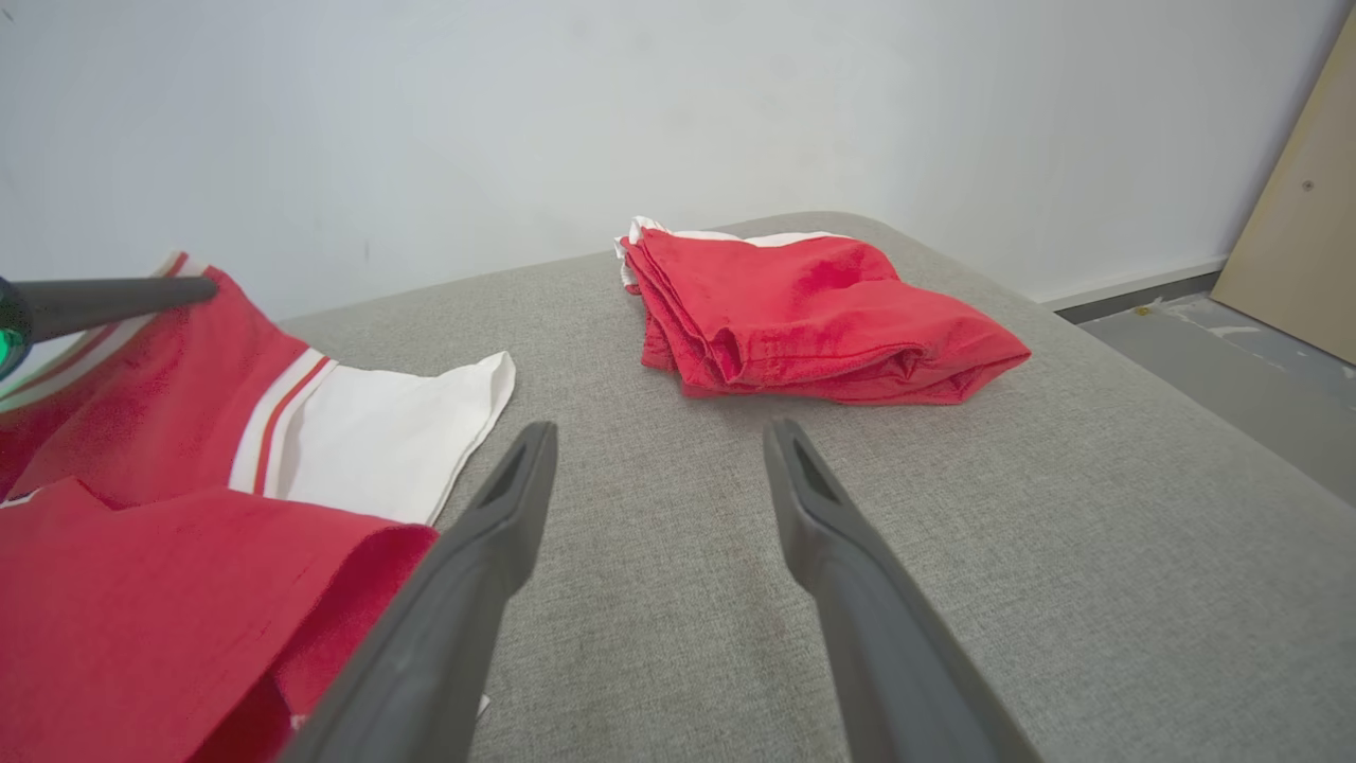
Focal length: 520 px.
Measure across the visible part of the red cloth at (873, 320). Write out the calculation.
Real size ≈ 15.7 cm
Edges: (647, 312), (1000, 325)
Size in pixels = √((1000 − 647)² + (325 − 312)²) = 353 px
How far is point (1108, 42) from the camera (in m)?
0.578
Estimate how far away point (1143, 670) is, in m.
0.145
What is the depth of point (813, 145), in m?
0.576
